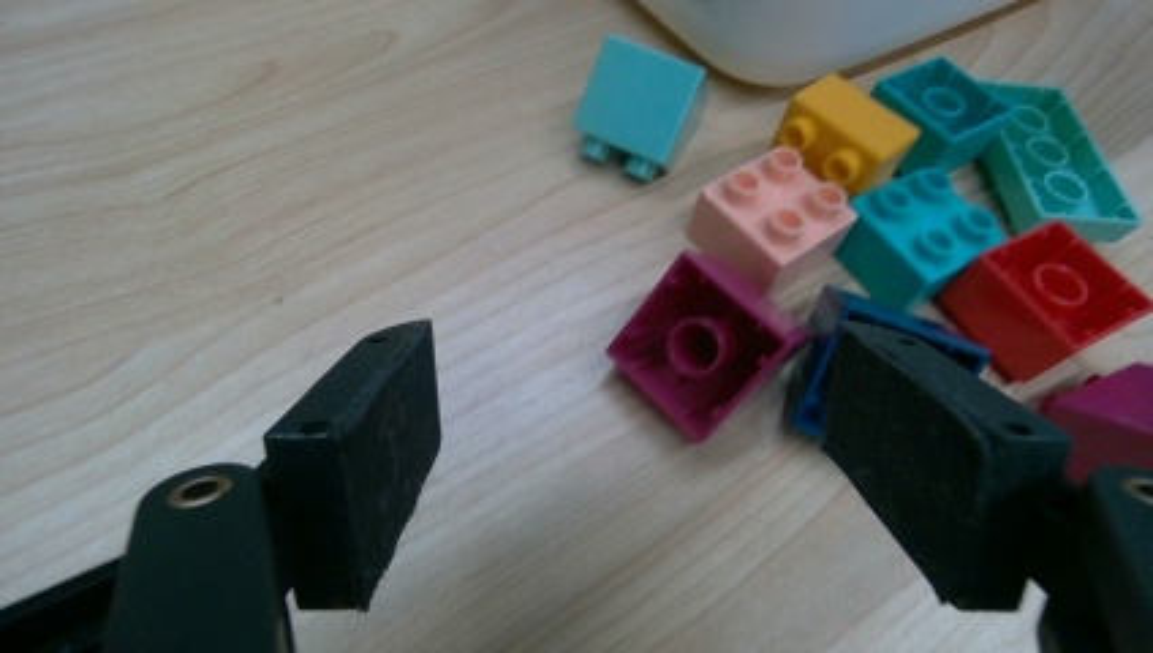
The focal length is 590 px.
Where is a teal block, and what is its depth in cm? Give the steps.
Location: (637, 110)
Edges: (584, 89), (688, 131)
Size in pixels = sqrt((688 - 584)^2 + (131 - 89)^2) = 112 px
True size ≈ 3.3 cm
Depth = focal length * true size / size in pixels = 590 * 3.3 / 112 = 17.4 cm
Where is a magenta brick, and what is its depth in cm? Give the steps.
Location: (705, 341)
Edges: (646, 396), (754, 288)
Size in pixels = sqrt((754 - 646)^2 + (396 - 288)^2) = 153 px
True size ≈ 3.5 cm
Depth = focal length * true size / size in pixels = 590 * 3.5 / 153 = 13.5 cm
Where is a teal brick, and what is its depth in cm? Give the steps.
Location: (923, 232)
Edges: (858, 276), (958, 196)
Size in pixels = sqrt((958 - 858)^2 + (276 - 196)^2) = 128 px
True size ≈ 3.6 cm
Depth = focal length * true size / size in pixels = 590 * 3.6 / 128 = 16.6 cm
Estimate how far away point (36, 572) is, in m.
0.117
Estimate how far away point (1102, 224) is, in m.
0.175
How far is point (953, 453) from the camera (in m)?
0.071
